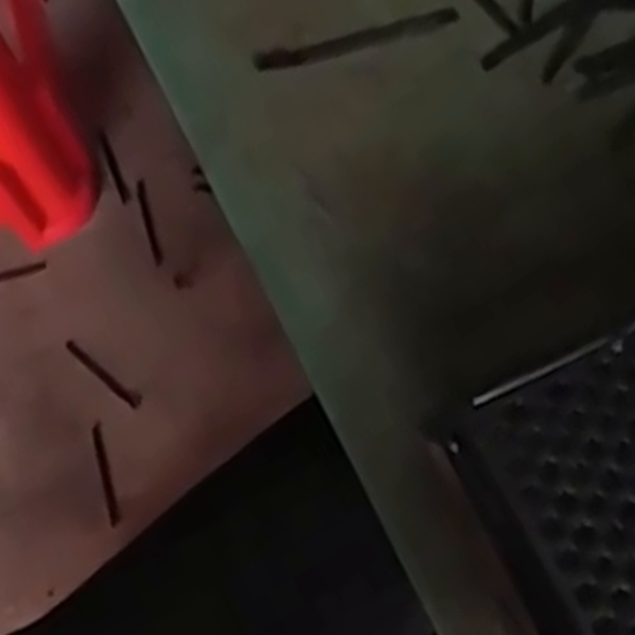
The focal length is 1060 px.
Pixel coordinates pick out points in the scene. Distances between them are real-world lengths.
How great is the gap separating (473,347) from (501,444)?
45 mm

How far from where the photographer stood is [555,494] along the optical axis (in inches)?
17.52

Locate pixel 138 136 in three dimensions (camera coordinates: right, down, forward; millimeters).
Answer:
(-195, -197, 1164)

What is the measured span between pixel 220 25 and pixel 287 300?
0.16 metres

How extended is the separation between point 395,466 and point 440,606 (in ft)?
0.19

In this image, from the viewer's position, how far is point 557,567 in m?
0.43

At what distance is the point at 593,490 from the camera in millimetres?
447

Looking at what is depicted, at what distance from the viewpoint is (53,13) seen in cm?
117.2

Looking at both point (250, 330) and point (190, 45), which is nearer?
point (190, 45)

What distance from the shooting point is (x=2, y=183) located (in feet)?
3.44

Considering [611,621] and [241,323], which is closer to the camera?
[611,621]

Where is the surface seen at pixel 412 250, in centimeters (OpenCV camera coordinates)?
(4.3, -3.1, 48.3)

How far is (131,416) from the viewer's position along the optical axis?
1.09 meters

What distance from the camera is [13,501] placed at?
105.0cm

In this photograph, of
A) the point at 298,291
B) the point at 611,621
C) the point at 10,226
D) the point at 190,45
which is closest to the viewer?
the point at 611,621

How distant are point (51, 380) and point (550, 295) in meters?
0.72

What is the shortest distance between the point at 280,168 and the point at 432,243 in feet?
0.27

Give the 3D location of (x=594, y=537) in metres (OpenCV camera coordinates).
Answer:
(0.115, 0.091, 0.438)

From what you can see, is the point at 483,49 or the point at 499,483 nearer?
the point at 499,483

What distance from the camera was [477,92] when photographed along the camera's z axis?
520mm

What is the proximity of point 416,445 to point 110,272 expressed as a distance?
2.399 feet

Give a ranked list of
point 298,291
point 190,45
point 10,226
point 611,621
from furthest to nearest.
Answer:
point 10,226 > point 190,45 > point 298,291 > point 611,621

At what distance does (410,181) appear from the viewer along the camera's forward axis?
49.8cm
